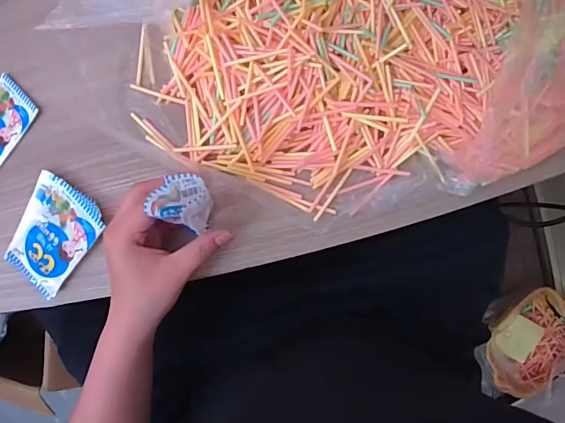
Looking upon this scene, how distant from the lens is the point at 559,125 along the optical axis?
43.1 centimetres

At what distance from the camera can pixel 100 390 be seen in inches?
15.13

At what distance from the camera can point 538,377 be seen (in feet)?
3.150

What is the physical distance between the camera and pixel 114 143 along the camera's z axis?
428mm

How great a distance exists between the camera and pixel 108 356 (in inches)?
15.20

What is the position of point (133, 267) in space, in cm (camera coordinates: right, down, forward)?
(-12.1, 4.8, 37.0)

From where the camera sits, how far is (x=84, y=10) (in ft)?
1.110

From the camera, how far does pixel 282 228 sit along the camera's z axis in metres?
0.443

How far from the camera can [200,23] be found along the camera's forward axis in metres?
0.417

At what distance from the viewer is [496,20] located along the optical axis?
16.45 inches

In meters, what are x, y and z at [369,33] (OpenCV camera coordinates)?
(0.083, -0.165, 0.413)

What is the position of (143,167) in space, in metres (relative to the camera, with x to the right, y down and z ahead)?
(-0.133, -0.040, 0.435)
